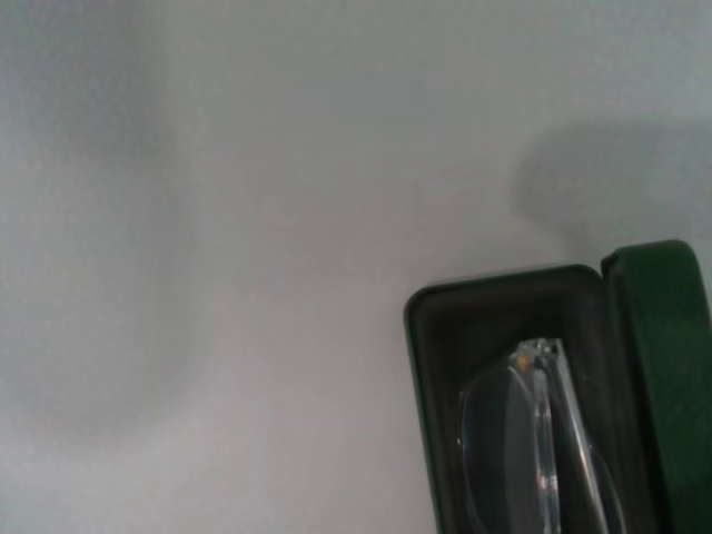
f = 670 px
How far back from the lens is the surface at (389, 382)?
A: 50 millimetres
B: 232 millimetres
C: 23 millimetres
D: 107 millimetres
Answer: B
So how far is the surface at (389, 382) from the surface at (16, 323)?
A: 488 millimetres
B: 129 millimetres
C: 66 millimetres
D: 251 millimetres
Answer: B
How far is the surface at (594, 130) to the surface at (552, 285)?
A: 61 millimetres
B: 469 millimetres
C: 238 millimetres
D: 120 millimetres
Answer: A
Camera distance of the surface at (362, 53)?
A: 349 millimetres
B: 243 millimetres
Answer: B
How far does the camera sit from the surface at (198, 17)?
A: 517 millimetres
B: 1093 millimetres
C: 2315 millimetres
D: 244 millimetres
Answer: D
